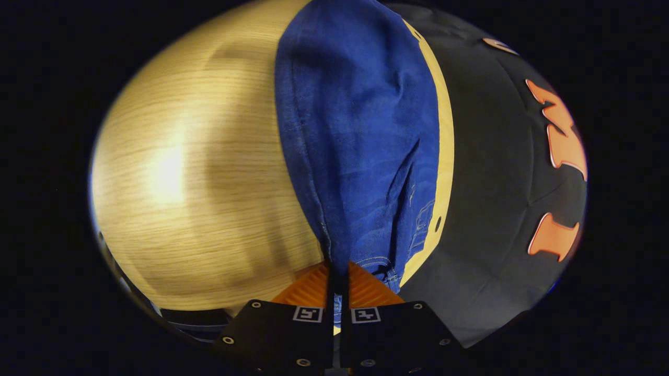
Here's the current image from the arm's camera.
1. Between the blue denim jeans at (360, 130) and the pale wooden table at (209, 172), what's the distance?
4.5 inches
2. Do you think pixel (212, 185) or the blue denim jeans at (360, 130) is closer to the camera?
pixel (212, 185)
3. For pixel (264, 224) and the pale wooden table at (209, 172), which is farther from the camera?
pixel (264, 224)
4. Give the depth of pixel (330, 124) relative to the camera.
4.3 inches
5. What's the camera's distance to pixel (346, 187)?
5.0 inches
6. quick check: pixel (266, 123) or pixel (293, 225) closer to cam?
pixel (266, 123)
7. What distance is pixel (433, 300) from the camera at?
17.7 inches
